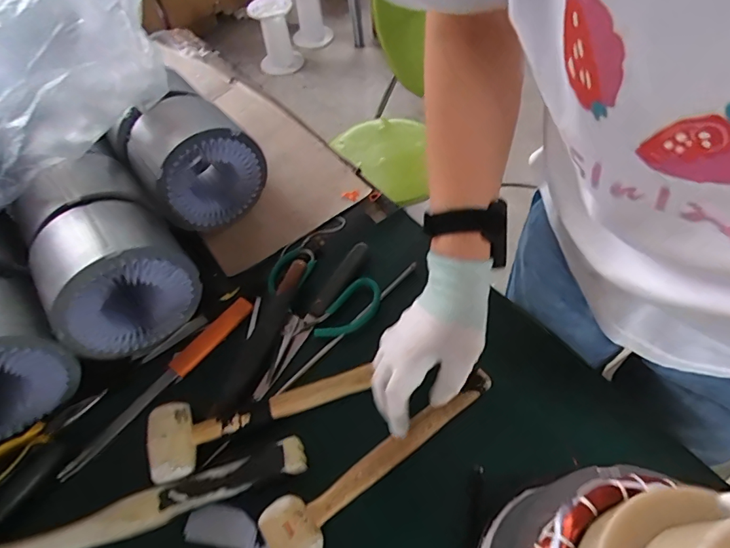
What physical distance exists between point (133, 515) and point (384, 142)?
1.15 metres

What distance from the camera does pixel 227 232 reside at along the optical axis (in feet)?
2.16

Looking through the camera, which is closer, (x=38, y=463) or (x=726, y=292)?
(x=726, y=292)

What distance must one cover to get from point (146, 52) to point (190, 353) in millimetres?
389

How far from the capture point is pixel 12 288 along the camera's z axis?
49.9 cm

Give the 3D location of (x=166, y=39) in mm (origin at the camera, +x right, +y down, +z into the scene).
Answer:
(-487, -575, 1088)

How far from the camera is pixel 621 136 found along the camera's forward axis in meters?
0.22

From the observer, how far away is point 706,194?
217mm

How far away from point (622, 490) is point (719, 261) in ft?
0.47

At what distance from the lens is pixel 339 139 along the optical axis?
1327 millimetres

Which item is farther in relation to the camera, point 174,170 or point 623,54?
point 174,170

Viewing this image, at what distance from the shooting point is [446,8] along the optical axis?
31.9 centimetres

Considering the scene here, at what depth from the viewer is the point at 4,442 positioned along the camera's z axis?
19.94 inches

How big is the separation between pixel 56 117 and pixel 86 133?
1.39 inches

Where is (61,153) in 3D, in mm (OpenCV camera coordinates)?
(-384, -152, 562)

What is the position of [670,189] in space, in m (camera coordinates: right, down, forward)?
(0.159, -0.044, 0.230)

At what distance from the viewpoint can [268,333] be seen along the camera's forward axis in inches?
21.37

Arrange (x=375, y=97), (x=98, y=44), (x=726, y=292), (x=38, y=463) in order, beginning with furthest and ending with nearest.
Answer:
(x=375, y=97) > (x=98, y=44) > (x=38, y=463) > (x=726, y=292)

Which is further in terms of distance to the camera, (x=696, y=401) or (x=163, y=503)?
(x=696, y=401)

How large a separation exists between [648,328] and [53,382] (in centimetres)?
61.0

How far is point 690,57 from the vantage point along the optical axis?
0.562 feet

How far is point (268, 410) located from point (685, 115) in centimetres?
42.8

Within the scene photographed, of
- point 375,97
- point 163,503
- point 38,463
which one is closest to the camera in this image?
point 163,503
